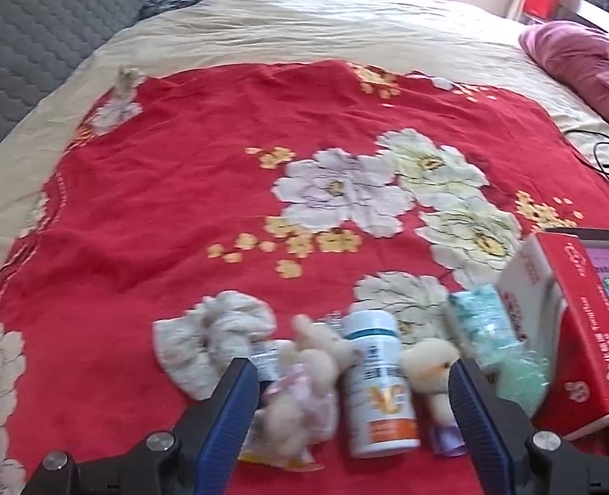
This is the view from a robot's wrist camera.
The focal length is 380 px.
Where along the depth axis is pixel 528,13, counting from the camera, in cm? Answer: Roughly 221.4 cm.
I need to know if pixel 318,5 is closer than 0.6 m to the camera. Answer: No.
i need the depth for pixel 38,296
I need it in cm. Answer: Roughly 32.2 cm.
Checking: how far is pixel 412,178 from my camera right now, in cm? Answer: Roughly 47.4 cm.
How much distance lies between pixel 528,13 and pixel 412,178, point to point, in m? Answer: Roughly 2.930 m.
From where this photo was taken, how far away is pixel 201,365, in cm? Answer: Roughly 26.9 cm.
